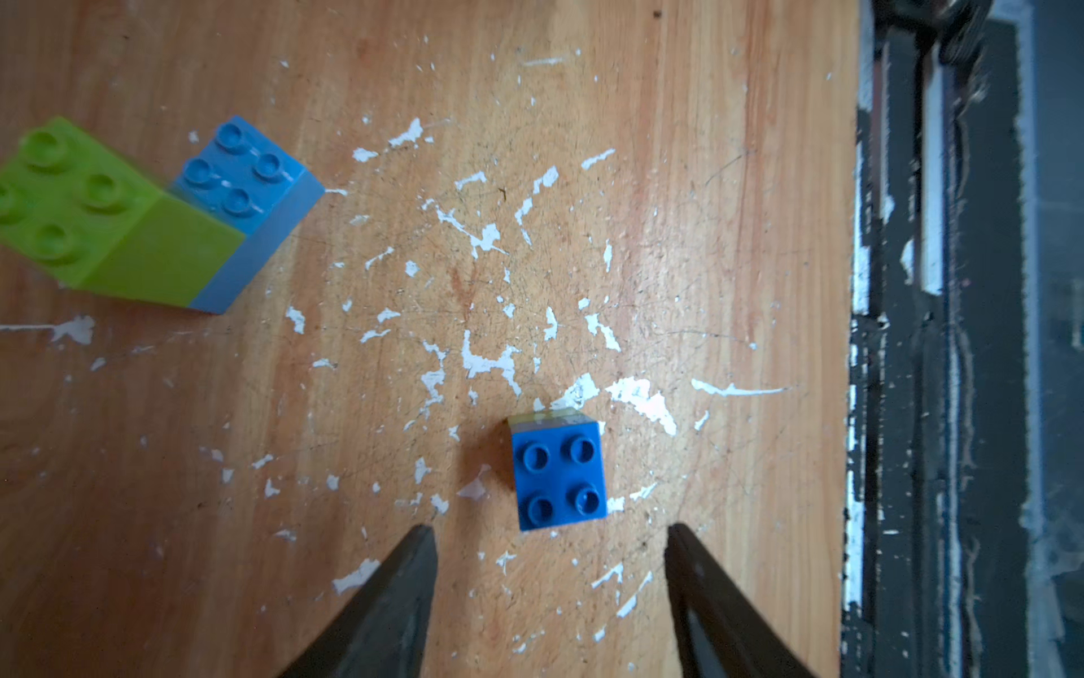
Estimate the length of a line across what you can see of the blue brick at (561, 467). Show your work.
True size ≈ 3.1 cm
Edges: (513, 473), (603, 463)
Size in pixels = √((603 - 513)² + (473 - 463)²) = 91 px
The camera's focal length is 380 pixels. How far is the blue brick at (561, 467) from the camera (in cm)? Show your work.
Distance from the camera = focal length × true size / size in pixels = 380 × 3.1 / 91 = 12.9 cm
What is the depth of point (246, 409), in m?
0.152
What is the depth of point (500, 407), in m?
0.169
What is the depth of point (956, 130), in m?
0.227
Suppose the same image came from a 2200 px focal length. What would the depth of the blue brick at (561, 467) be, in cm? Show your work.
Distance from the camera = focal length × true size / size in pixels = 2200 × 3.1 / 91 = 74.9 cm
